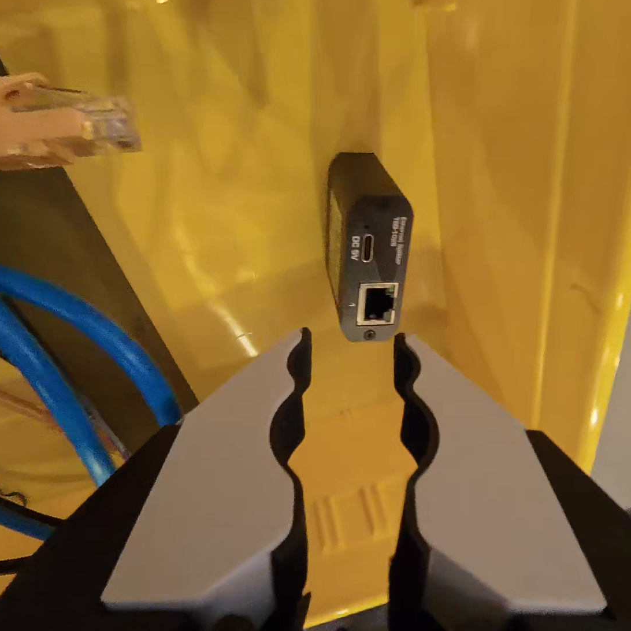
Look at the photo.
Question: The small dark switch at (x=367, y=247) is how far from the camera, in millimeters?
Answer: 147 mm

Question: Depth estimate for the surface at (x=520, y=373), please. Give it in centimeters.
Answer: 16.9 cm

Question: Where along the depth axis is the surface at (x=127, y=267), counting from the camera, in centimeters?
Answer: 19.6 cm

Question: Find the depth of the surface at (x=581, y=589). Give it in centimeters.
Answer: 5.7 cm

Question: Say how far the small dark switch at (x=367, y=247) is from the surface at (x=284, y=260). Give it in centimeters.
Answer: 6.3 cm

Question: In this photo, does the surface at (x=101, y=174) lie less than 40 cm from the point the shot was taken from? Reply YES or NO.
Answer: YES

